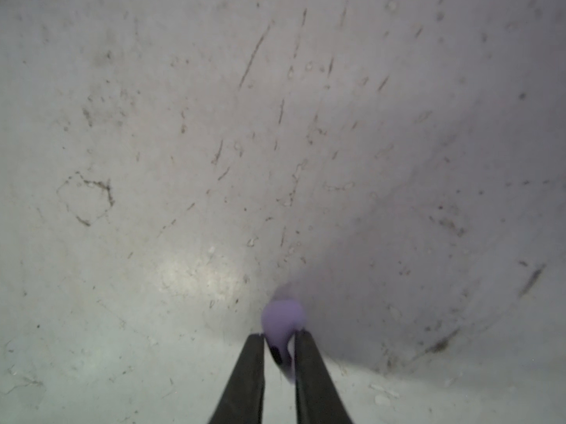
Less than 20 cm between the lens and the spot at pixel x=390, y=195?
Yes.
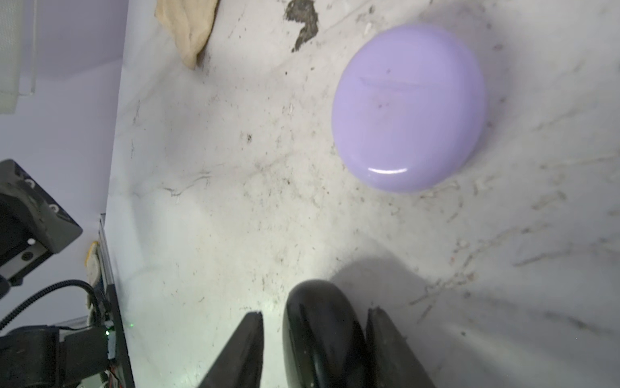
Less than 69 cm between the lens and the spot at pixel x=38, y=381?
Yes.
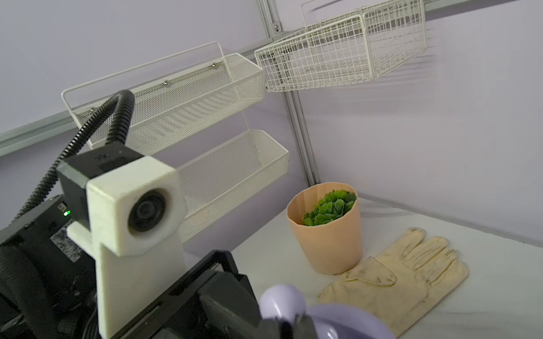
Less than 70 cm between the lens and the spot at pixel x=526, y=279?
Yes.
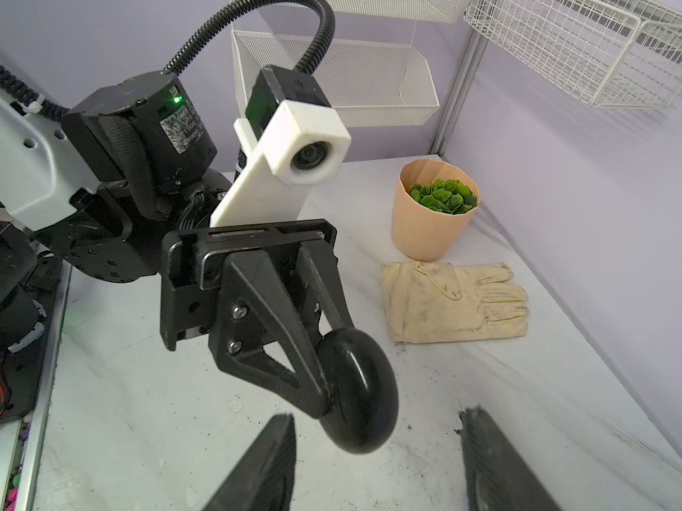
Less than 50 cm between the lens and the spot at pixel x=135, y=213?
Yes.
